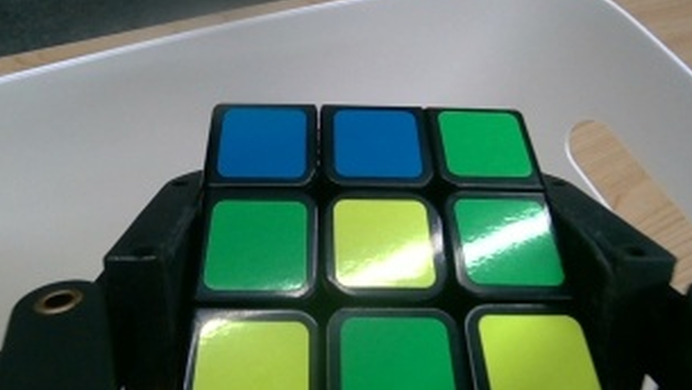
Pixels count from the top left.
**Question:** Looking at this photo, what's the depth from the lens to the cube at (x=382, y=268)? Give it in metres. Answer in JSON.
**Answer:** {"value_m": 0.079}

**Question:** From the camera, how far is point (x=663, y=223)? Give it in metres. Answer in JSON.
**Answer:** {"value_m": 0.328}

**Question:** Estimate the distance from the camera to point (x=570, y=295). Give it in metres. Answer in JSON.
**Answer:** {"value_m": 0.079}

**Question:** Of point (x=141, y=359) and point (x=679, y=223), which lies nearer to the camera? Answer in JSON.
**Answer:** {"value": "point (x=141, y=359)"}

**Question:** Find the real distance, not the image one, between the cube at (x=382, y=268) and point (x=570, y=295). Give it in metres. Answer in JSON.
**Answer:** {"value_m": 0.029}

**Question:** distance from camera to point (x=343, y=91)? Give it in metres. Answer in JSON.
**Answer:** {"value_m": 0.192}

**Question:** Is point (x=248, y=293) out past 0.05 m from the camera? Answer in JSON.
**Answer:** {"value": true}

